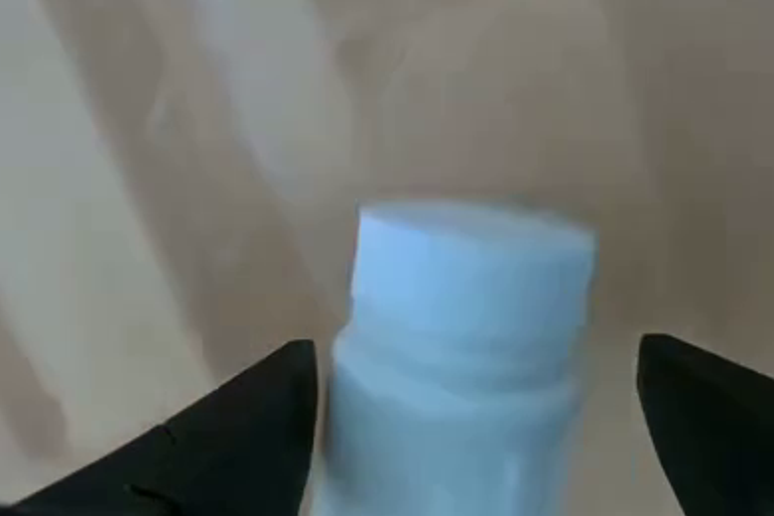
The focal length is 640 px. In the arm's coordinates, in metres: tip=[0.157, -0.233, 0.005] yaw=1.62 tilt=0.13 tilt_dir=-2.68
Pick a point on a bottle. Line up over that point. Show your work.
Bottle: at (455, 384)
Going straight down, the gripper lands at: (473, 357)
Gap right in the picture ≈ -0.003 m
Gap up in the picture ≈ 0.004 m
Picture right, in the arm's axes = (cos(yaw), sin(yaw)) = (cos(1.62), sin(1.62)) = (-0.049, 0.999)
Picture up, in the arm's axes = (-sin(yaw), cos(yaw)) = (-0.999, -0.049)
Move = gap right * picture right + gap up * picture up = -0.003 * (-0.049, 0.999) + 0.004 * (-0.999, -0.049) = (-0.004, -0.003) m
New position = tip + move = (0.157, -0.233) + (-0.004, -0.003) = (0.153, -0.236) m
Distance to move = sqrt((-0.004)^2 + (-0.003)^2) = 0.005 m
Lined up already (within 0.02 m)? 0.005 < 0.02, so yes
